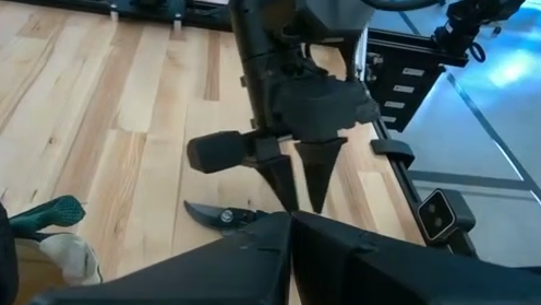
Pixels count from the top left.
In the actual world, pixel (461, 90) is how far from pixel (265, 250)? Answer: about 2.991 m
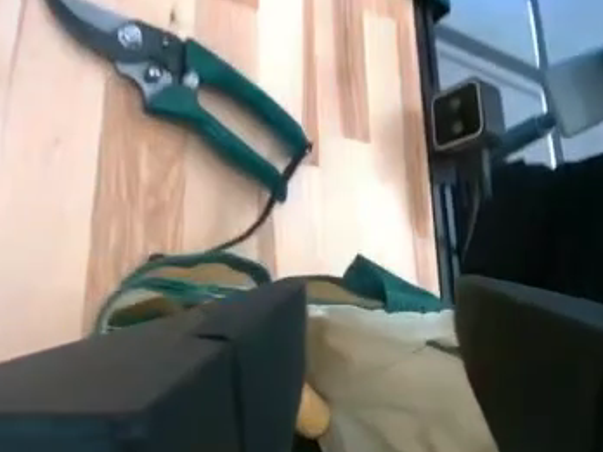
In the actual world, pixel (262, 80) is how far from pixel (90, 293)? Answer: about 0.168 m
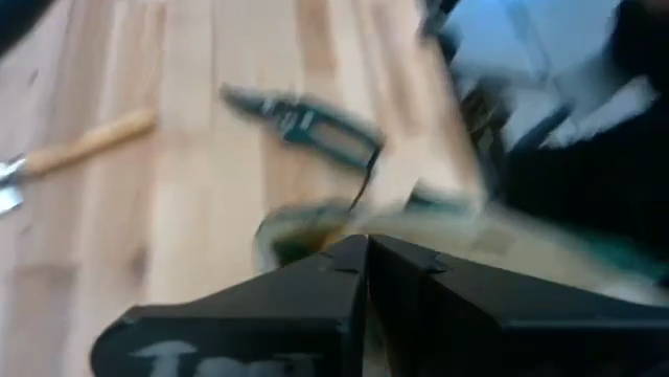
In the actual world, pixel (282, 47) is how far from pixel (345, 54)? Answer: about 0.074 m
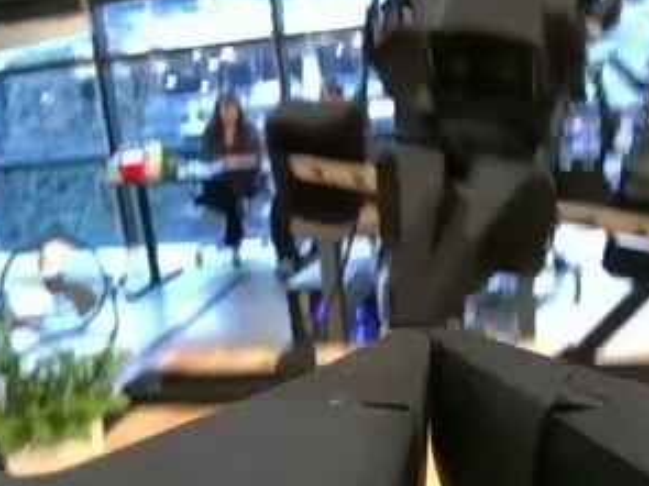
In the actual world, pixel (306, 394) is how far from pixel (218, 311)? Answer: about 4.063 m
